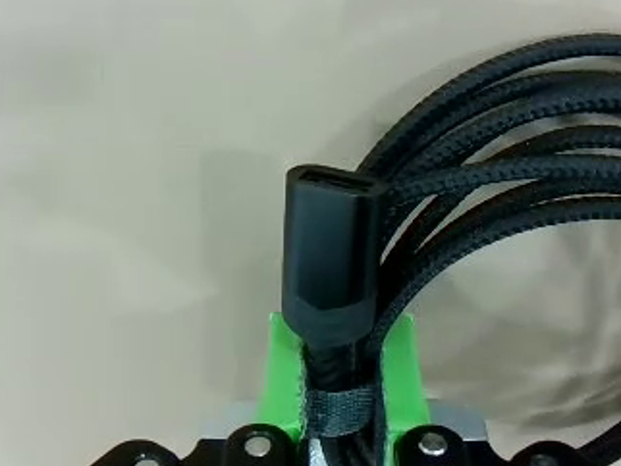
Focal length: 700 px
What's the camera-distance offset of the spot at <492, 297> beyond the plug located at <330, 243>? Give it in centimetres. Digits only. 5
